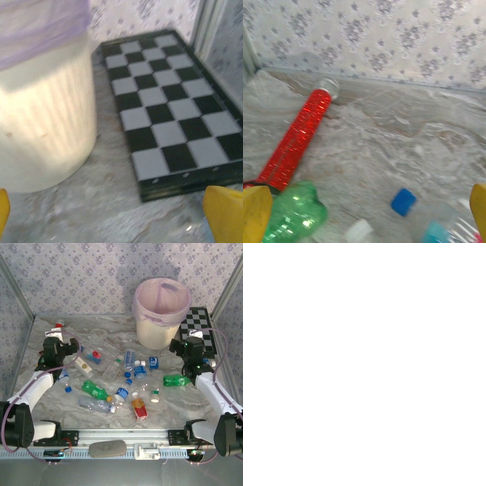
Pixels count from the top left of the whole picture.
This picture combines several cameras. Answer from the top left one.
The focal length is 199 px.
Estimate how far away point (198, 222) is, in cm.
25.1
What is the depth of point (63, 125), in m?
0.217
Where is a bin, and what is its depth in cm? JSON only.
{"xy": [16, 117], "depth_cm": 16.4}
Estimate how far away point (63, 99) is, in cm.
19.3
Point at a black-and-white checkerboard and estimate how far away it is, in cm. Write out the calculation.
Location: (180, 112)
Opposite edges: (122, 124), (226, 95)
Size in pixels = √((226 − 122)² + (124 − 95)²) = 108 px
Actual size ≈ 17.7 cm
Distance from the camera = focal length × actual size / size in pixels = 199 × 17.7 / 108 = 32.6 cm
